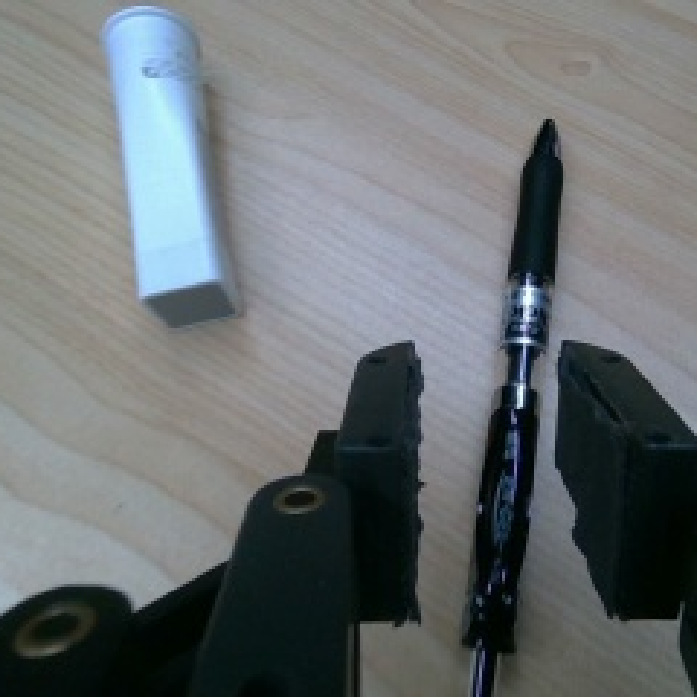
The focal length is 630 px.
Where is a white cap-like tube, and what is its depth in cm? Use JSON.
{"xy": [152, 45], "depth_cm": 16.8}
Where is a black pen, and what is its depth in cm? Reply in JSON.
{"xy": [500, 524], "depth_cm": 13.6}
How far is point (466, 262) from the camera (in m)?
0.169
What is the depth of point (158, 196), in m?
0.153
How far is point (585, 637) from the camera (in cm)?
13.2
